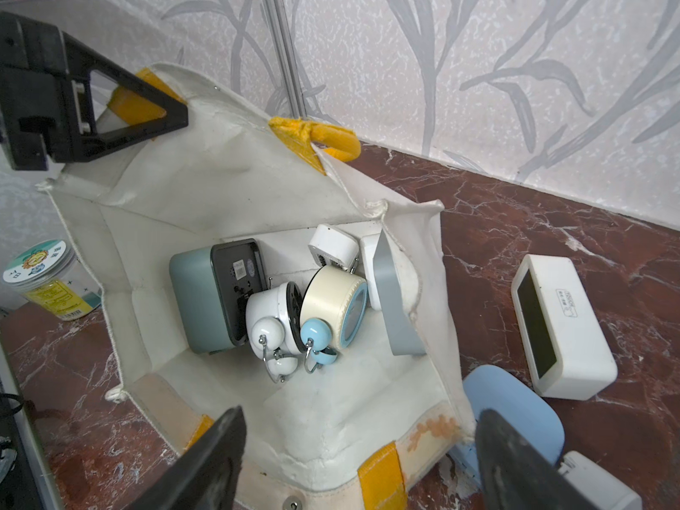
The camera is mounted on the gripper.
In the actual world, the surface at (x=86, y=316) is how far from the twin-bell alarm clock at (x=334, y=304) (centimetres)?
41.6 cm
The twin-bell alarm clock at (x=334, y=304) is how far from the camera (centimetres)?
30.7 cm
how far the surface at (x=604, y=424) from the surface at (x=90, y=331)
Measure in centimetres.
65.3 cm
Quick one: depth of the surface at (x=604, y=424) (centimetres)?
26.8 cm
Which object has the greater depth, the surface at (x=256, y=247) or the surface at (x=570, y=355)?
the surface at (x=256, y=247)
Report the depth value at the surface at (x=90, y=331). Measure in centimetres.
44.4 cm
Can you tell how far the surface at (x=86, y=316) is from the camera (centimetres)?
46.6 cm
